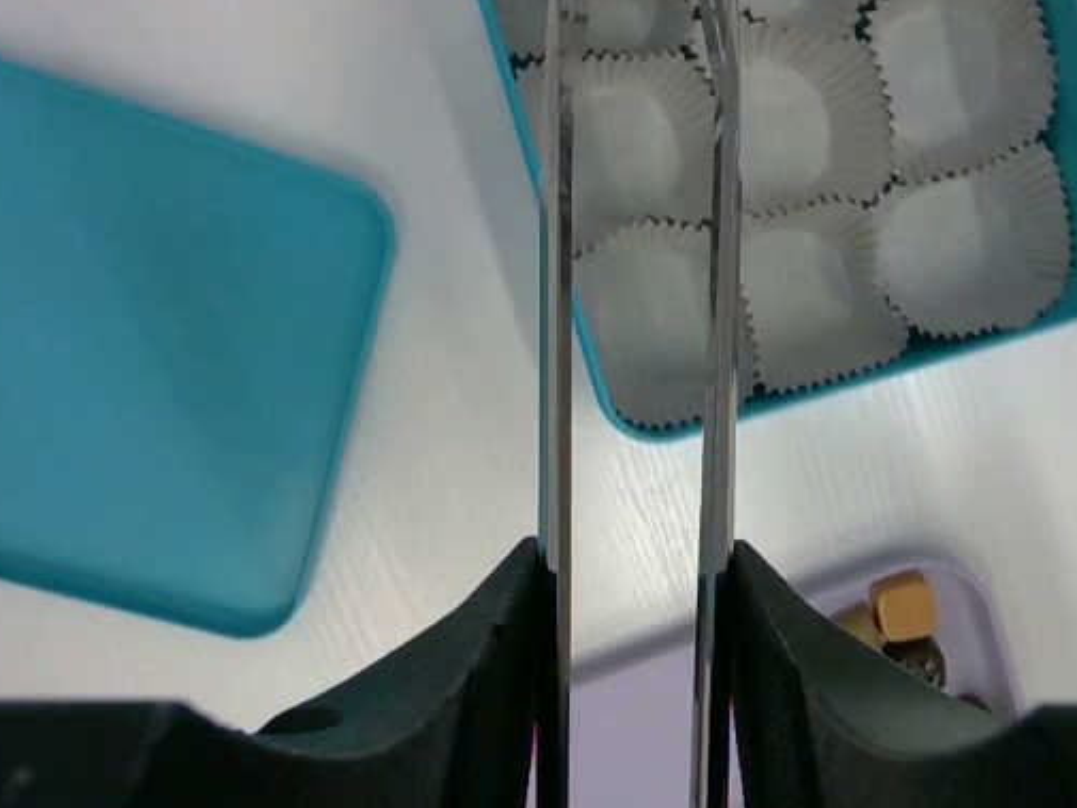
<question>How much jaw opening does the white paper cup at column 975, row 246 require?</question>
<answer>About 6.9 centimeters</answer>
<question>How far away from the viewer does the white paper cup at column 975, row 246 sit?</question>
<answer>About 32.7 centimeters</answer>
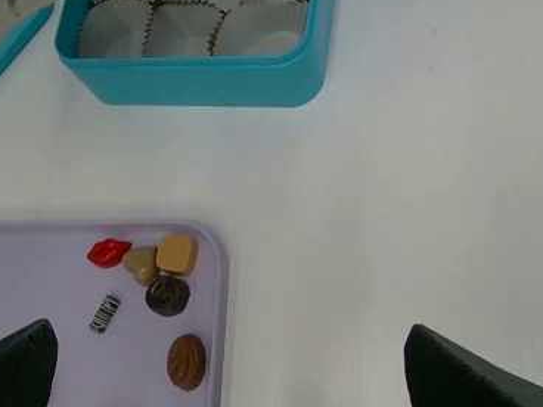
<question>How much jaw opening does the chocolate at column 168, row 292 require?</question>
<answer>About 2.8 centimeters</answer>
<question>How far away from the viewer does the teal box at column 289, row 78 sit?</question>
<answer>About 37.2 centimeters</answer>
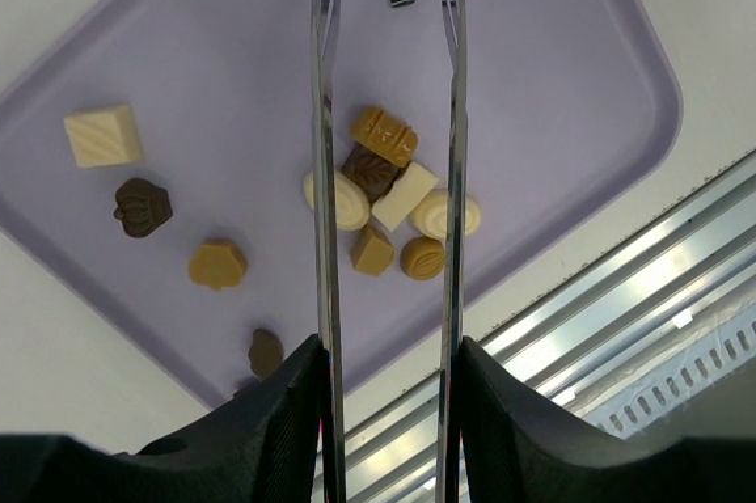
<question>How much jaw opening does the dark brown oval chocolate at column 144, row 207 require?</question>
<answer>About 2.6 centimeters</answer>
<question>How far away from the viewer does the dark brown oval chocolate at column 144, row 207 sit?</question>
<answer>About 24.3 centimeters</answer>
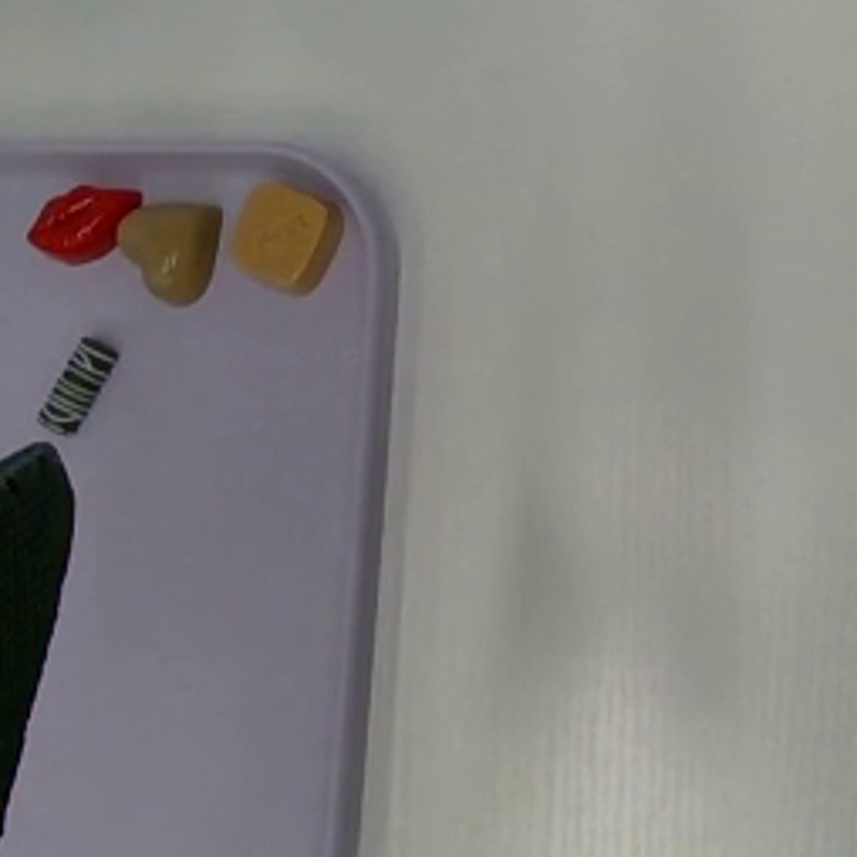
<question>How much jaw opening does the tan chocolate at column 170, row 241 require?</question>
<answer>About 2.5 centimeters</answer>
<question>How far away from the viewer does the tan chocolate at column 170, row 241 sit?</question>
<answer>About 35.0 centimeters</answer>
